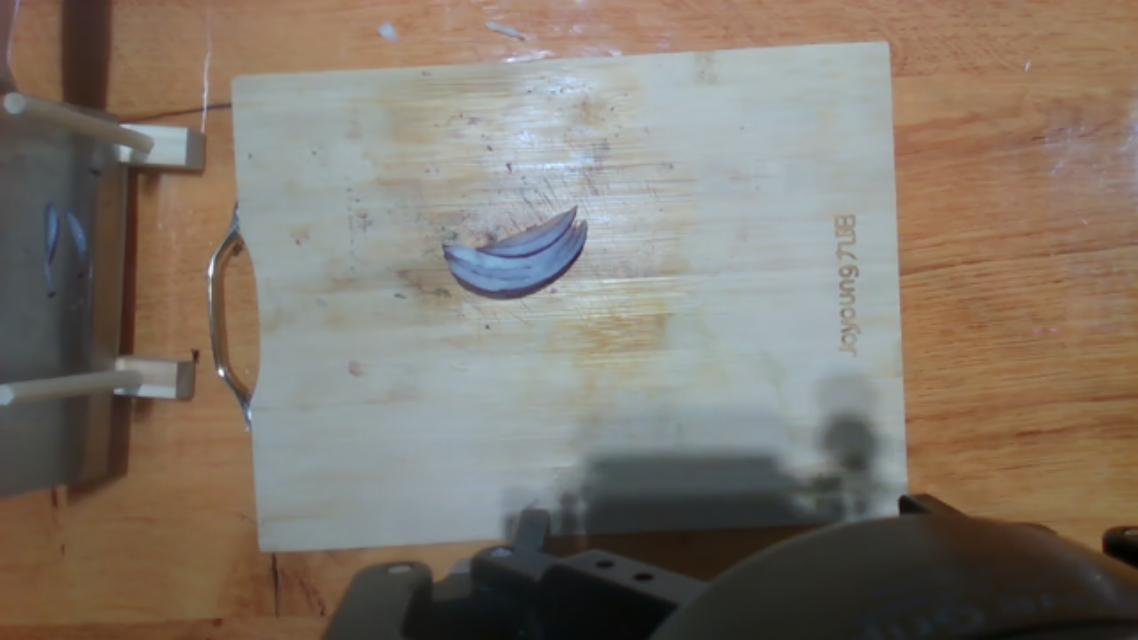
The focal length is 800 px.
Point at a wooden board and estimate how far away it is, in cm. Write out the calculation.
Position in the image: (649, 399)
Edge pixels: (260, 314), (897, 279)
Size in the image = √((897 - 260)² + (314 - 279)²) = 638 px
True size ≈ 32.4 cm
Depth = focal length · true size / size in the image = 800 · 32.4 / 638 = 40.6 cm
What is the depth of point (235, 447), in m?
0.424
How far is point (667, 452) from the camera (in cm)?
41.0
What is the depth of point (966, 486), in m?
0.419
